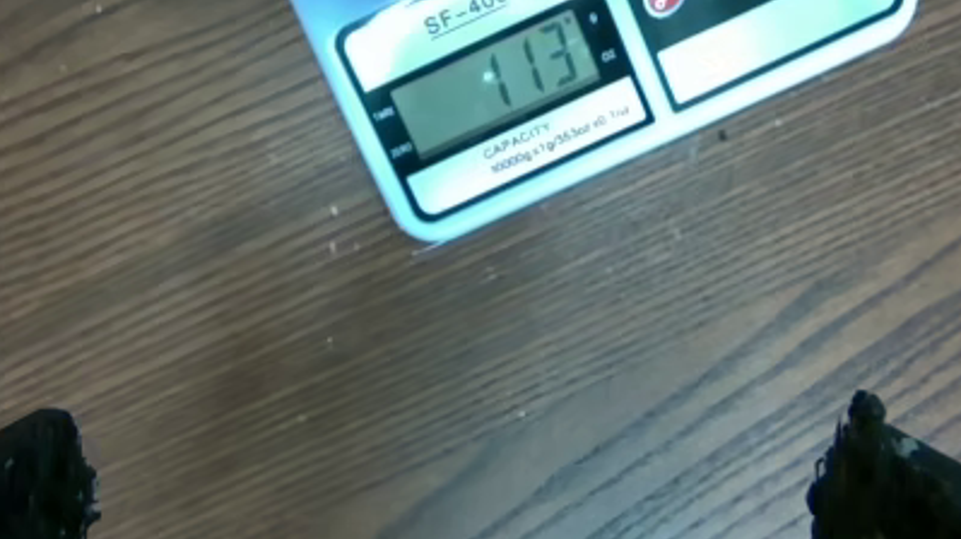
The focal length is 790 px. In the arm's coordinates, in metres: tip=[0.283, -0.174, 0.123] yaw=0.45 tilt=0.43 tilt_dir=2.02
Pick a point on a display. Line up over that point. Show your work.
Display: at (502, 80)
Spot straight below the gripper: (467, 286)
Offset right in the image ≈ 0.009 m
Offset up in the image ≈ 0.058 m
Image right, in the arm's axes = (cos(yaw), sin(yaw)) = (cos(0.45), sin(0.45)) = (0.900, 0.435)
Image up, in the arm's axes = (-sin(yaw), cos(yaw)) = (-0.435, 0.900)
Move = offset right * image right + offset up * image up = 0.009 * (0.900, 0.435) + 0.058 * (-0.435, 0.900) = (-0.017, 0.056) m
New position = tip + move = (0.283, -0.174) + (-0.017, 0.056) = (0.266, -0.118) m
Distance to move = sqrt((-0.017)^2 + 0.056^2) = 0.059 m
Lined up before the move (within 0.02 m)? 0.059 >= 0.02, so no
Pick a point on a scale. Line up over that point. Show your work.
Scale: at (559, 6)
Spot straight below the gripper: (467, 286)
Offset right in the image ≈ 0.024 m
Offset up in the image ≈ 0.076 m
Image right, in the arm's axes = (cos(yaw), sin(yaw)) = (cos(0.45), sin(0.45)) = (0.900, 0.435)
Image up, in the arm's axes = (-sin(yaw), cos(yaw)) = (-0.435, 0.900)
Move = offset right * image right + offset up * image up = 0.024 * (0.900, 0.435) + 0.076 * (-0.435, 0.900) = (-0.011, 0.079) m
New position = tip + move = (0.283, -0.174) + (-0.011, 0.079) = (0.272, -0.095) m
Distance to move = sqrt((-0.011)^2 + 0.079^2) = 0.080 m
Lined up before the move (within 0.02 m)? 0.080 >= 0.02, so no
